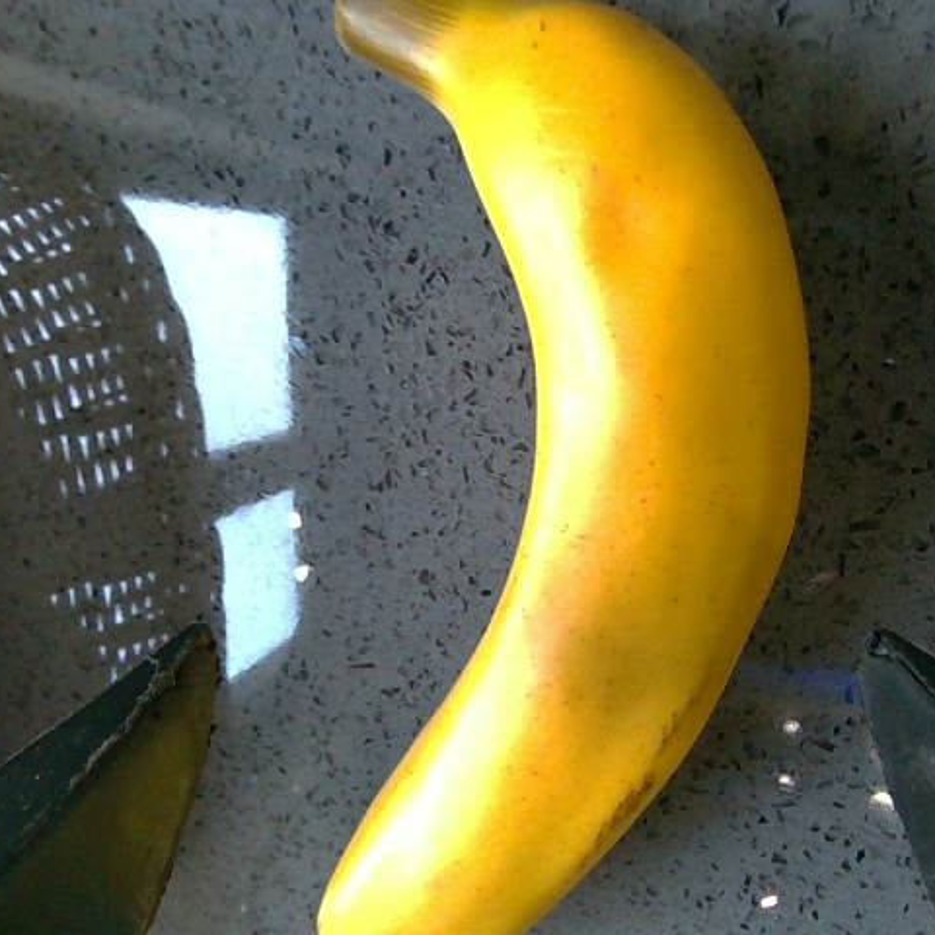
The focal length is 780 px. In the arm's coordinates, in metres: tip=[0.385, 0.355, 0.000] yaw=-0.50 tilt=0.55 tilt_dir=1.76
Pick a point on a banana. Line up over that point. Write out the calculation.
Banana: pixel (624, 186)
Where the gripper would land: (558, 628)
Error right in the picture ≈ 0.009 m
Error up in the picture ≈ 0.059 m
Picture right, in the arm's axes = (cos(yaw), sin(yaw)) = (cos(-0.50), sin(-0.50)) = (0.878, -0.479)
Picture up, in the arm's axes = (-sin(yaw), cos(yaw)) = (0.479, 0.878)
Move = error right × picture right + error up × picture up = 0.009 × (0.878, -0.479) + 0.059 × (0.479, 0.878) = (0.036, 0.047) m
Goal = tip + move = (0.385, 0.355) + (0.036, 0.047) = (0.421, 0.402) m
Length of the move = √(0.036² + 0.047²) = 0.059 m
Lined up already (within 0.02 m)? 0.059 ≥ 0.02, so no
